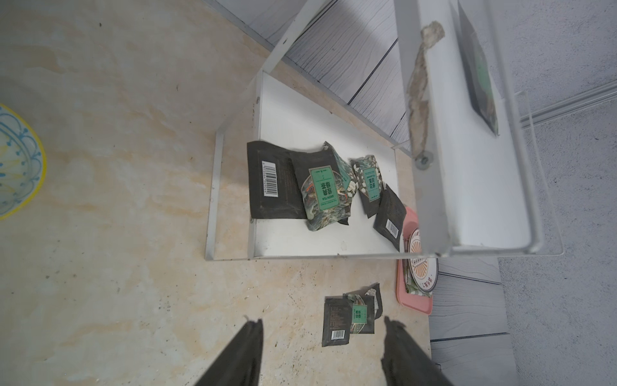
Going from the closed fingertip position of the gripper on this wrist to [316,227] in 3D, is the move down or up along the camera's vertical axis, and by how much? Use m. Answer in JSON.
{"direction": "up", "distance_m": 0.025}

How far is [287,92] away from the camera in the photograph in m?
0.268

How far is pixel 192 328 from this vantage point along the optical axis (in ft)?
0.977

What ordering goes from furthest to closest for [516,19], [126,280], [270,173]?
[516,19], [126,280], [270,173]

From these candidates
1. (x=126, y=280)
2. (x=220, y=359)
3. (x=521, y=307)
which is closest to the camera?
(x=220, y=359)

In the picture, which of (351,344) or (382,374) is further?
(382,374)

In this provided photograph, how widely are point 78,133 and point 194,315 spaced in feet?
0.836

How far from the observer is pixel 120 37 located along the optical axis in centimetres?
29.8

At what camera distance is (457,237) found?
0.084m

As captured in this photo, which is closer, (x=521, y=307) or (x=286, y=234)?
(x=286, y=234)

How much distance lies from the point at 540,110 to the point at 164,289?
3.339ft

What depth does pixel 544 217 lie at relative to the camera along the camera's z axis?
620mm

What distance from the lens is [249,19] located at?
42.9 centimetres

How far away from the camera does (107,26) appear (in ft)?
0.953

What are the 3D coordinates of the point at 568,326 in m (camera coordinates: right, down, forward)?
(0.644, 0.288, 0.547)

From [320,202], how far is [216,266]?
7.68 inches

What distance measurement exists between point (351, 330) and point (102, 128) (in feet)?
1.760

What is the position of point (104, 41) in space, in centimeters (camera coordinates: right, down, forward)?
(-28.0, -20.2, 28.6)

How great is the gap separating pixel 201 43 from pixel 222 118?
12.5 cm

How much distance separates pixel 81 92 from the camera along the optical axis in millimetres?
263

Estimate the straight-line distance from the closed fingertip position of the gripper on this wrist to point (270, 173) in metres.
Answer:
0.163

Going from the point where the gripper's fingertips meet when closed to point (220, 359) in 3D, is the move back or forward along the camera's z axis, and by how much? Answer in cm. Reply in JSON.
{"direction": "back", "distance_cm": 2.3}

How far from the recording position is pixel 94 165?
261 mm

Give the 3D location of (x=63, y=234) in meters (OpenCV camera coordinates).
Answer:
(-0.277, 0.029, 0.236)

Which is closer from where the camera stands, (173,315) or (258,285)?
(173,315)

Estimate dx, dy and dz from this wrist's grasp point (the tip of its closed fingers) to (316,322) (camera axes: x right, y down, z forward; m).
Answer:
(0.000, 0.170, 0.337)

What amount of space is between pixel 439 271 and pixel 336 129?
2.324ft
